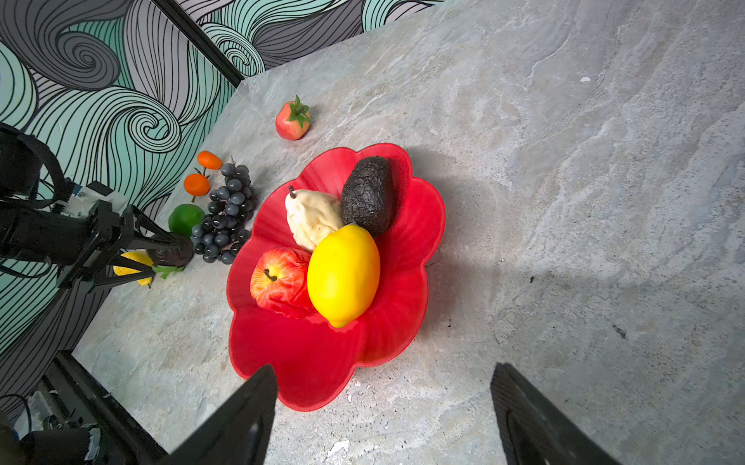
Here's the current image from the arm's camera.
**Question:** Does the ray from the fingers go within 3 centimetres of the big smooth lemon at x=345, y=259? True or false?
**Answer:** false

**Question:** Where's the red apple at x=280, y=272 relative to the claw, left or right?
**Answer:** left

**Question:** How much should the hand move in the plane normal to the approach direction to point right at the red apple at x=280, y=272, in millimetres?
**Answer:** left 97 millimetres, then down 59 millimetres

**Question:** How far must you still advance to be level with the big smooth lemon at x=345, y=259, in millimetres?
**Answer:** 135 millimetres

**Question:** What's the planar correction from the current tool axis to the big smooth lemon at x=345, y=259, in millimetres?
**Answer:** left 32 millimetres, then down 38 millimetres

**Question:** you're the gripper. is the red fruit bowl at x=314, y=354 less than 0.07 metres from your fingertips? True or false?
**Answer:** false

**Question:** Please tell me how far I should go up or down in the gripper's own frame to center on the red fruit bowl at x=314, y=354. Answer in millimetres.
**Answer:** down 122 millimetres

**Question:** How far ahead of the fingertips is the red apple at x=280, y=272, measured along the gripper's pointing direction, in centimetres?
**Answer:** 14.6 centimetres

